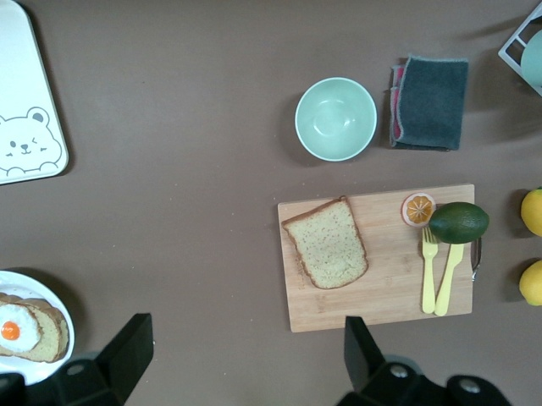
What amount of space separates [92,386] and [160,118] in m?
0.490

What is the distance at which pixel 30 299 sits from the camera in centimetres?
56.3

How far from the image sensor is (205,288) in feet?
1.929

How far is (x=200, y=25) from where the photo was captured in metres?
0.503

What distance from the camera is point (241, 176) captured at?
21.66 inches

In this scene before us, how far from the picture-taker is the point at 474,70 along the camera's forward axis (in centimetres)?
51.9

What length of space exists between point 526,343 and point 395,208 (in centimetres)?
38.1

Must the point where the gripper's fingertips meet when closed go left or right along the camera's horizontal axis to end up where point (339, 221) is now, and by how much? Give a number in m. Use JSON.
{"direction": "right", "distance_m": 0.118}

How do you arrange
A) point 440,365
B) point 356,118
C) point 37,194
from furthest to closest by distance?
point 440,365
point 37,194
point 356,118

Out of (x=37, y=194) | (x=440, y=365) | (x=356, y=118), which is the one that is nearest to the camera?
(x=356, y=118)

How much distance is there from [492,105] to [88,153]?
669 millimetres

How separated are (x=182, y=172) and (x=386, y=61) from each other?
37.5 centimetres

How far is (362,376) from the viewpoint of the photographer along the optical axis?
0.119m

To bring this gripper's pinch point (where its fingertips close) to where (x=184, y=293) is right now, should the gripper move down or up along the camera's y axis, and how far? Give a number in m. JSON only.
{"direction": "down", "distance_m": 0.102}

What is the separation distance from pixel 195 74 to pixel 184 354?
19.76 inches

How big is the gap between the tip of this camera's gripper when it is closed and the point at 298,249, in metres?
0.382

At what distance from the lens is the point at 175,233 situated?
568mm

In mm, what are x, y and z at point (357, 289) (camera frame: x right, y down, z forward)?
(149, 151, 578)

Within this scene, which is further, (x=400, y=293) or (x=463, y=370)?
(x=463, y=370)

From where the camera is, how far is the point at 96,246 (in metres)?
0.572

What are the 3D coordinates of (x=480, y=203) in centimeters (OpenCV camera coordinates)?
(35.8, -0.2, 56.1)

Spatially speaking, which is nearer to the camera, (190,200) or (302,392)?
(190,200)

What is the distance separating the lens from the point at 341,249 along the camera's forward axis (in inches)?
21.14

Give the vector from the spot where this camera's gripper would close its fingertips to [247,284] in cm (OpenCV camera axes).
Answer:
(-3.5, 8.4, 42.4)

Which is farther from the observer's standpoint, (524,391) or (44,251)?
(524,391)

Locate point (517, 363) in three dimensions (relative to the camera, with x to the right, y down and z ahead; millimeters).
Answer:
(467, 304, 620)

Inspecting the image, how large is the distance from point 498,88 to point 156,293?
2.215ft
